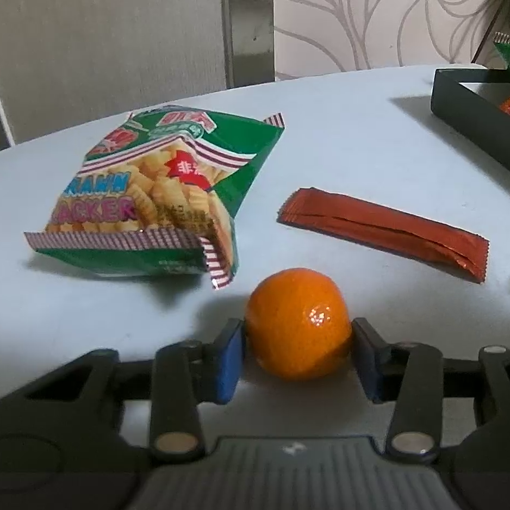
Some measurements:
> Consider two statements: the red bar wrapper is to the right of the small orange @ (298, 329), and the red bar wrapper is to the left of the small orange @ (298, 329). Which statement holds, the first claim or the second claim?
the first claim
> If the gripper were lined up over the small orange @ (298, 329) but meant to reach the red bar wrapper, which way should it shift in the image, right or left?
right
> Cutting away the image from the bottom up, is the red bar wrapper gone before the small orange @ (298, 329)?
no
